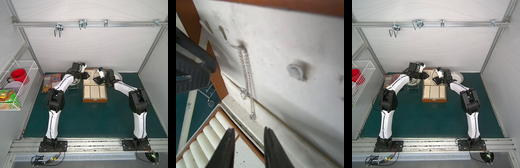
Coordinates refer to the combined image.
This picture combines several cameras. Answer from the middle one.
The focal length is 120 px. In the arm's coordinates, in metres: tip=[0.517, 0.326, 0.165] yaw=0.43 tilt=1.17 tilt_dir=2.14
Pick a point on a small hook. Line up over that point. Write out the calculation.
Small hook: at (241, 46)
Where the gripper would land: (273, 154)
Error right in the image ~ 0.007 m, after correcting for the viewing angle (in raw pixels, the point is left of the landing spot)
Error up in the image ~ 0.057 m
Image right, in the arm's axes = (cos(yaw), sin(yaw)) = (cos(0.43), sin(0.43)) = (0.909, 0.417)
Image up, in the arm's axes = (-sin(yaw), cos(yaw)) = (-0.417, 0.909)
Move = error right * image right + error up * image up = 0.007 * (0.909, 0.417) + 0.057 * (-0.417, 0.909) = (-0.017, 0.055) m
Goal = tip + move = (0.517, 0.326) + (-0.017, 0.055) = (0.500, 0.381) m
Length of the move = sqrt((-0.017)**2 + 0.055**2) = 0.058 m
Lined up to begin with (within 0.02 m)? 0.058 >= 0.02, so no
